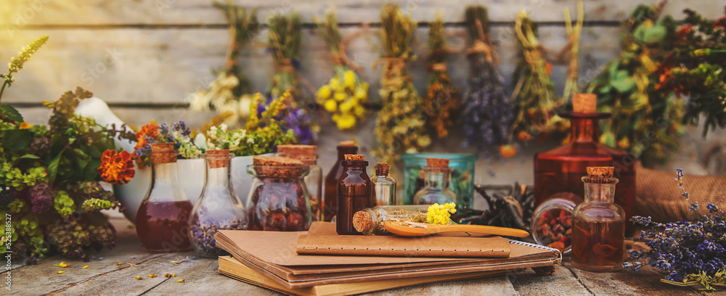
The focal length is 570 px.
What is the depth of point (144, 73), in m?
0.92
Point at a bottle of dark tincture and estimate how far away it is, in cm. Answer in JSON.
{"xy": [165, 205], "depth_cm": 51.1}
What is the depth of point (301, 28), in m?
0.89
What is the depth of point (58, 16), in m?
0.92
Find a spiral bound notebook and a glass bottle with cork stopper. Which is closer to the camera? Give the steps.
Spiral bound notebook: at (360, 268), depth: about 39.7 cm
Glass bottle with cork stopper: at (579, 157), depth: about 54.7 cm
Compare the depths: 39.7 < 54.7
Answer: spiral bound notebook
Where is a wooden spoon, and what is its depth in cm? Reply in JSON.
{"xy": [451, 229], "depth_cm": 44.2}
